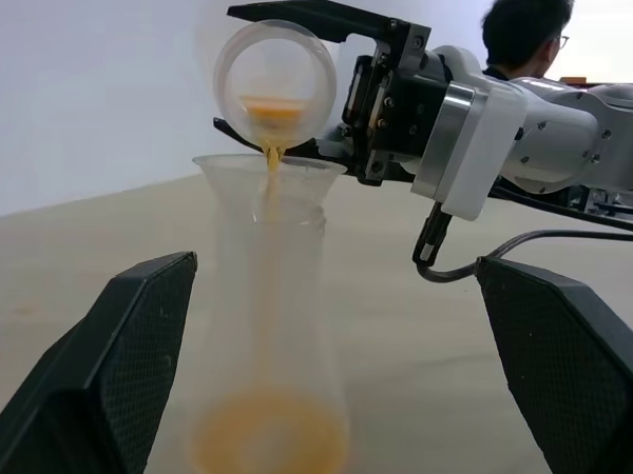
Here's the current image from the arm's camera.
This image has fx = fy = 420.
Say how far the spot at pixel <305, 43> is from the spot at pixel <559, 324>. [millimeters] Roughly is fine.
158 mm

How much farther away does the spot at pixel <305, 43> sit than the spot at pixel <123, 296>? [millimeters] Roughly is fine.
115 mm

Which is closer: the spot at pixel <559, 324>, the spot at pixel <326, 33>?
the spot at pixel <559, 324>

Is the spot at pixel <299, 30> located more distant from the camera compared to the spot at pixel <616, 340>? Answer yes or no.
yes

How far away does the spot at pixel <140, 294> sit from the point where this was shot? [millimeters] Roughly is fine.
70 mm

